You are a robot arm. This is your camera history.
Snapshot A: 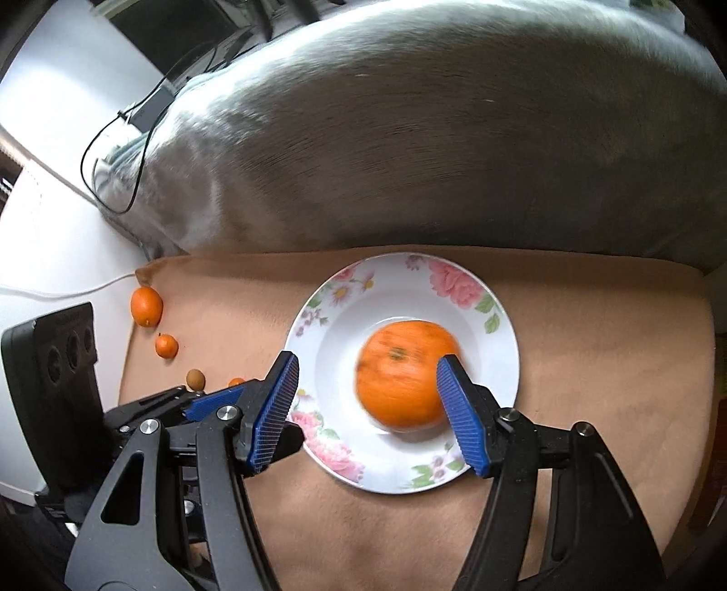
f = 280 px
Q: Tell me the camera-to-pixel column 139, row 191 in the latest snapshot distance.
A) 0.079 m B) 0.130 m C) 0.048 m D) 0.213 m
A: D
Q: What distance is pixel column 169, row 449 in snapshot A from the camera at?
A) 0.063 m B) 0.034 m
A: A
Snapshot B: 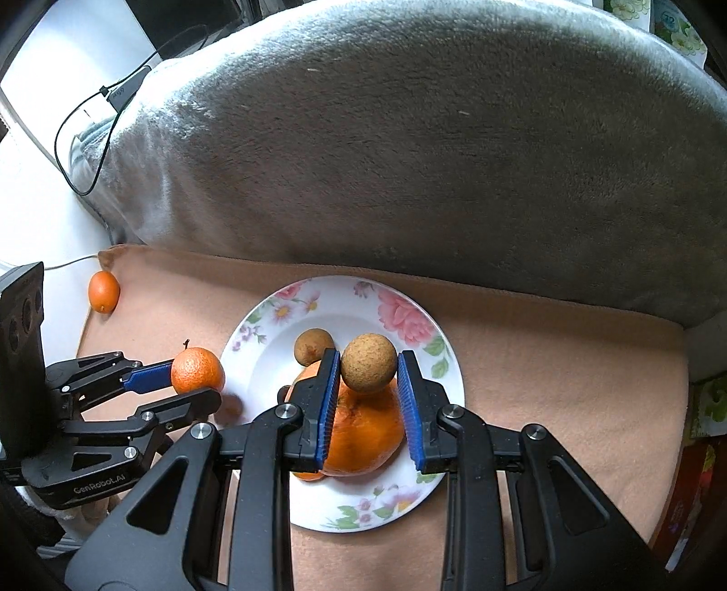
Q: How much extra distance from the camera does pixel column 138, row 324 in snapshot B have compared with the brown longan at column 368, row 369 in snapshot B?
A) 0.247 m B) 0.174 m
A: B
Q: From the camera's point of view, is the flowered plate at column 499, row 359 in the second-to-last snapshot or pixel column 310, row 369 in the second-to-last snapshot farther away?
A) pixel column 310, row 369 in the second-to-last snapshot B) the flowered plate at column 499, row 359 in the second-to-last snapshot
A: A
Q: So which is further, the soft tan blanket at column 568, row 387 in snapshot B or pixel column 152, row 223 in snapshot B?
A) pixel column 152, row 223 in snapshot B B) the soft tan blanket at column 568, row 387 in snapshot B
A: A
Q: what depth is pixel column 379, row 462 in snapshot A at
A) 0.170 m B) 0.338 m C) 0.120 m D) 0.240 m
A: A
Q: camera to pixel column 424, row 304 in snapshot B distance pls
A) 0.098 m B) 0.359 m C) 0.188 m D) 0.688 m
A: C
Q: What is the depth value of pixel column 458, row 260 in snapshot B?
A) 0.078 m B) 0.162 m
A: B
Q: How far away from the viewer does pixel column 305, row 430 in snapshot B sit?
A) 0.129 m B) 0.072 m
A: B
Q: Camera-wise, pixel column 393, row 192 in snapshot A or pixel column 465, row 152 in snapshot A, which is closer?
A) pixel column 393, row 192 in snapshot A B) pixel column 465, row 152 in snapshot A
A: B
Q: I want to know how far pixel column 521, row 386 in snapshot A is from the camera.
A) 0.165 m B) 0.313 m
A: A
